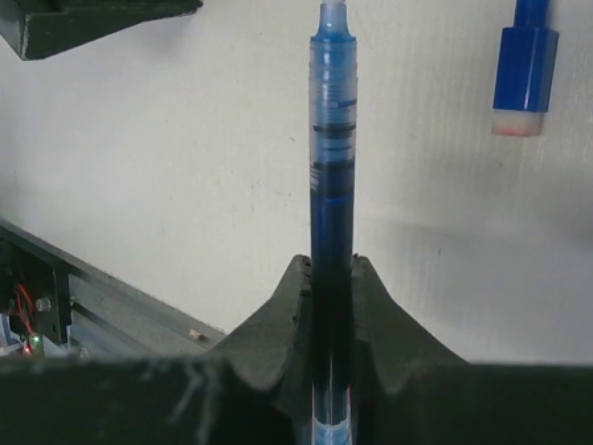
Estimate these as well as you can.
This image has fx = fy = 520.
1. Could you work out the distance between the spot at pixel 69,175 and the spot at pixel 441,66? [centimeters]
roughly 29.7 centimeters
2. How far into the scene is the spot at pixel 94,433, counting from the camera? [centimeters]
roughly 3.3 centimeters
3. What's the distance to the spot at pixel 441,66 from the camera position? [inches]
roughly 6.5 inches
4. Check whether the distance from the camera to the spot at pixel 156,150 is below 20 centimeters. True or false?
false
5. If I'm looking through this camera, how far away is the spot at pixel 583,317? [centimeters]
roughly 14.6 centimeters
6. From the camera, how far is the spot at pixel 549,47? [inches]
roughly 5.3 inches
